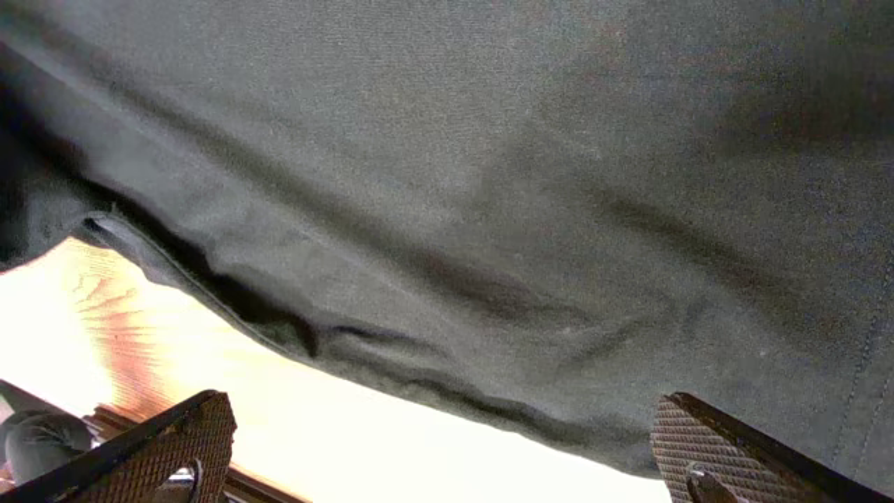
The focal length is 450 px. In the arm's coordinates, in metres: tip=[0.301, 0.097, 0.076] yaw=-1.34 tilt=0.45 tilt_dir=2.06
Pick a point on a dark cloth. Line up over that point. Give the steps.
Dark cloth: pixel (525, 207)
Spot straight below the gripper: (548, 234)
Offset right in the image ≈ -0.009 m
Offset up in the image ≈ 0.009 m
Image right, in the arm's axes = (cos(yaw), sin(yaw)) = (cos(-1.34), sin(-1.34)) = (0.229, -0.973)
Image up, in the arm's axes = (-sin(yaw), cos(yaw)) = (0.973, 0.229)
Move = offset right · image right + offset up · image up = -0.009 · (0.229, -0.973) + 0.009 · (0.973, 0.229) = (0.007, 0.011) m
Target = tip + move = (0.301, 0.097) + (0.007, 0.011) = (0.308, 0.108) m
Distance to move = √(0.007² + 0.011²) = 0.013 m
Lined up already (within 0.02 m)? 0.013 < 0.02, so yes
